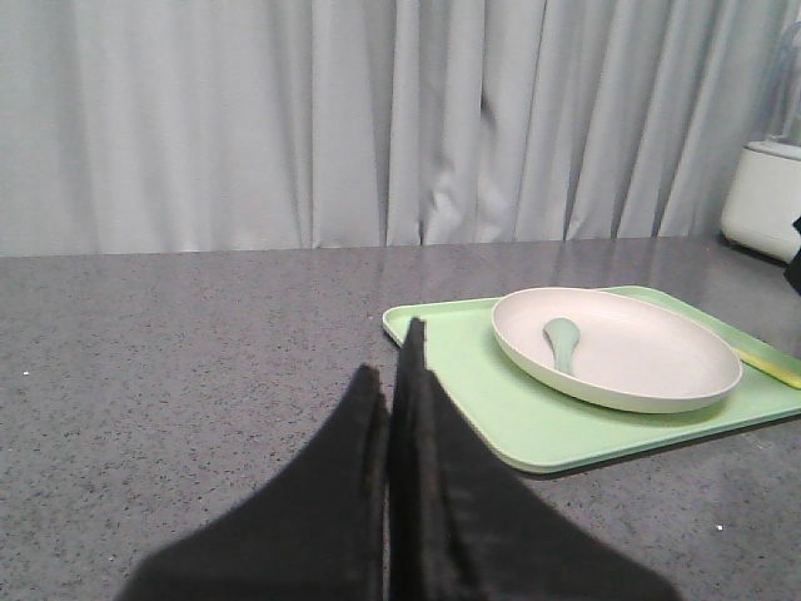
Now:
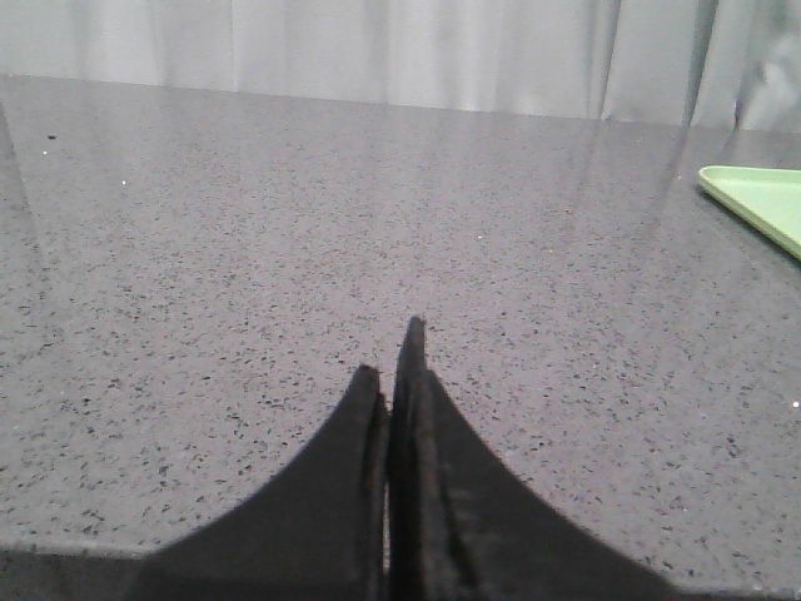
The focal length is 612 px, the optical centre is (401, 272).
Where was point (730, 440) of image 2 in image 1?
out of view
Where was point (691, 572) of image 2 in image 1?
out of view
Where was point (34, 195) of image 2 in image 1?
out of view
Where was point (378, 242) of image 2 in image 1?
[83, 467]
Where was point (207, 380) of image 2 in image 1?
out of view
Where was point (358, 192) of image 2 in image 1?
[63, 396]
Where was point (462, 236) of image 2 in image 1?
[171, 438]
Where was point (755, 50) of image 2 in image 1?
[425, 182]
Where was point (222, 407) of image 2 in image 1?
out of view
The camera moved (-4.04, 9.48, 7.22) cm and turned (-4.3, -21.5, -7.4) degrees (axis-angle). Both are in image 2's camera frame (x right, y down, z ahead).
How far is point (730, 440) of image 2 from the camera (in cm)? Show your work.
Match in image 1: out of view, so can't triangulate
Depth by eye ≈ 23.5 cm
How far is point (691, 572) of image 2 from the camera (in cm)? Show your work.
Match in image 1: out of view, so can't triangulate
Depth by eye ≈ 18.1 cm
